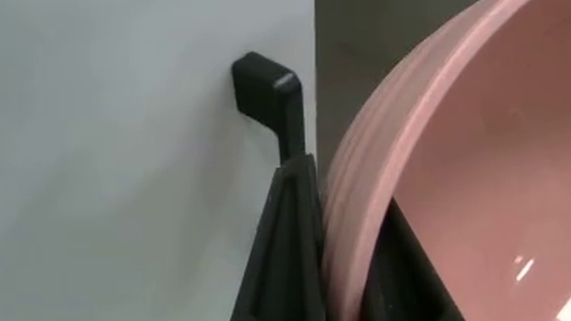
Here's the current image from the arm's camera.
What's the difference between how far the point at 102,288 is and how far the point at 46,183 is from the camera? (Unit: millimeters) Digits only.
25

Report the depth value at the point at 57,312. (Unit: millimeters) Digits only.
140

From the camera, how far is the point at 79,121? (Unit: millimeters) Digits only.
134

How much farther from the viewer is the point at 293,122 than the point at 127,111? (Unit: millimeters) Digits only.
37

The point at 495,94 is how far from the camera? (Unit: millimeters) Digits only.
140

